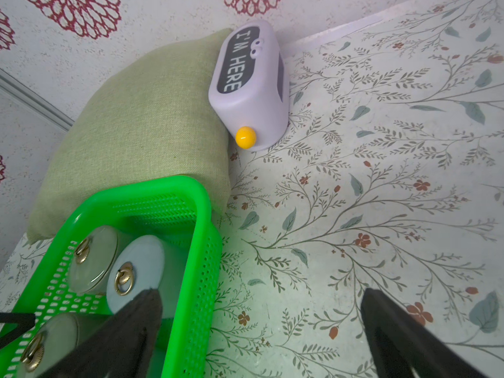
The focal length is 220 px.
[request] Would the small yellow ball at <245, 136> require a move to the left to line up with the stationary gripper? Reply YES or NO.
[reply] NO
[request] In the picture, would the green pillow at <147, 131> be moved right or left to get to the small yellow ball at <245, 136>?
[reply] right
